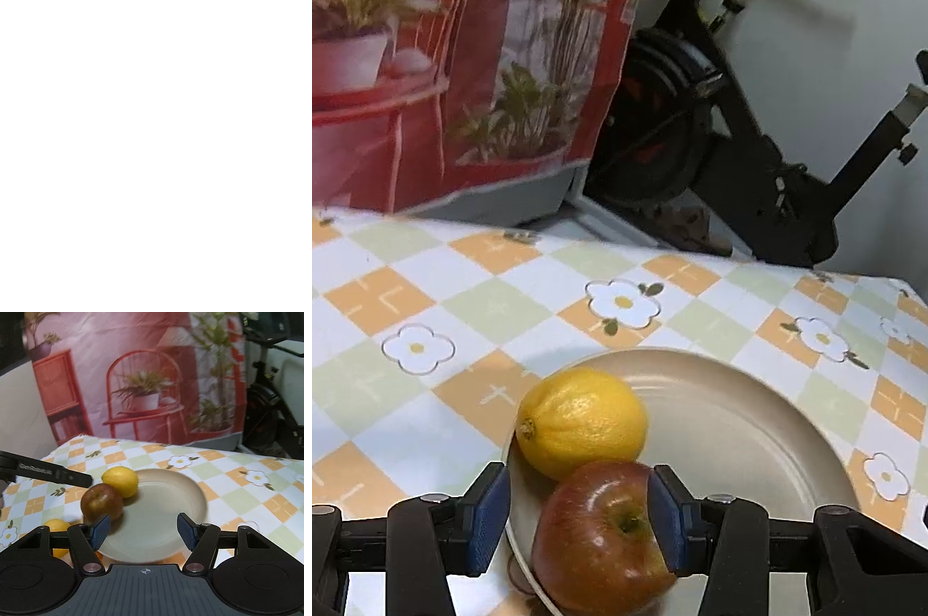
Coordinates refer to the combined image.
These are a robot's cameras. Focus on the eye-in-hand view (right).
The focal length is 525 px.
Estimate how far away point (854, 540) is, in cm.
8.5
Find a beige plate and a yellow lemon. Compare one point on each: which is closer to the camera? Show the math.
Beige plate: pixel (755, 432), depth ≈ 30.5 cm
Yellow lemon: pixel (582, 420), depth ≈ 21.9 cm
Comparison: 21.9 < 30.5
Closer to the camera: yellow lemon
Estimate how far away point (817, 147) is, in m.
1.254
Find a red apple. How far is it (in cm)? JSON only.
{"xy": [605, 538], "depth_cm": 17.8}
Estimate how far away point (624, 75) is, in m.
1.215
